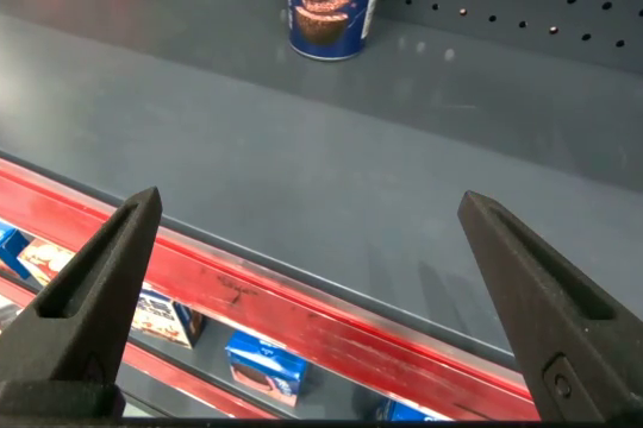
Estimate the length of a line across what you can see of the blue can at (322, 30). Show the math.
Physical span ~ 6.1 cm
Endpoints: (289, 30), (368, 30)
Span in the image = 368 - 289 = 79 px
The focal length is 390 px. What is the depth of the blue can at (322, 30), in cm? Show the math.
Distance from the camera = focal length * physical span / span in the image = 390 * 6.1 / 79 = 30.1 cm
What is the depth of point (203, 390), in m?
0.535
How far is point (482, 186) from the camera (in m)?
0.230
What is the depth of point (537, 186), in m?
0.229
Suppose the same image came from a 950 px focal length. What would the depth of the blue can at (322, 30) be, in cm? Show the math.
Distance from the camera = focal length * physical span / span in the image = 950 * 6.1 / 79 = 73.4 cm
